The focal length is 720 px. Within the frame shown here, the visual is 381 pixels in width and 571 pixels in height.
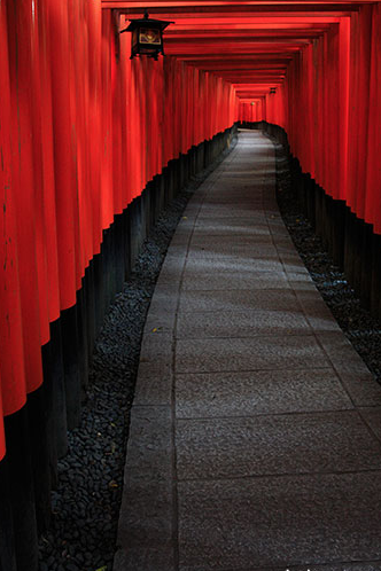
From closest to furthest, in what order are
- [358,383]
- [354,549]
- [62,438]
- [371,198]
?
[354,549]
[62,438]
[358,383]
[371,198]

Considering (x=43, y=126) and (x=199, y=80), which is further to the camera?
(x=199, y=80)

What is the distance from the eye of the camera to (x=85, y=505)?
3.98 meters

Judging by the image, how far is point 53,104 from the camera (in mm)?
4560

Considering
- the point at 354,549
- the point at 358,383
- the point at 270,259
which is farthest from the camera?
the point at 270,259

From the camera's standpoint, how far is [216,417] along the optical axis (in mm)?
4929

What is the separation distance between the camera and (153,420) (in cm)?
491

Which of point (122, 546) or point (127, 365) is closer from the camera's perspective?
point (122, 546)

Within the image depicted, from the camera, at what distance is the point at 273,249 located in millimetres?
10710

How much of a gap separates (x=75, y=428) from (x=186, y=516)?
4.75 ft

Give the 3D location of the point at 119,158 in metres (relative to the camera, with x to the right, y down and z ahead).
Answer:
(-0.80, -1.44, 8.16)

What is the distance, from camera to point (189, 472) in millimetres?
4206

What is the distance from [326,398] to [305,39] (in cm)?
836

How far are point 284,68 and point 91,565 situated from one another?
1784 centimetres

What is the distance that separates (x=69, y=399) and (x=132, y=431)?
0.51 m

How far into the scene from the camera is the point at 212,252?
10.5 m

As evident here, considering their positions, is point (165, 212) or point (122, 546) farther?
point (165, 212)

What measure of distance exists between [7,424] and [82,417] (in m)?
2.05

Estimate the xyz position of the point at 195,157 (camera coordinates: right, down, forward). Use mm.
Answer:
(154, -3810, 21317)

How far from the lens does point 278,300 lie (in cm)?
786

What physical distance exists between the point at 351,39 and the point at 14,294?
664cm

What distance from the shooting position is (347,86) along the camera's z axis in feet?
30.7

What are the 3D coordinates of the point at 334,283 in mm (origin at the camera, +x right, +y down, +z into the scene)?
(1778, -21, 8845)
